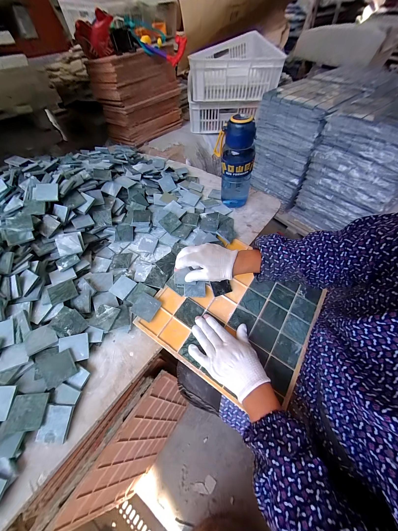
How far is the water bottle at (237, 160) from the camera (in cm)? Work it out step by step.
Endpoints: (236, 114), (233, 208)
Physical span ≈ 26.6 cm
Apparent span = √((236 - 233)² + (208 - 114)²) = 94 px
Focal length ≈ 180 px
Depth = focal length × physical span / apparent span = 180 × 26.6 / 94 = 50.9 cm
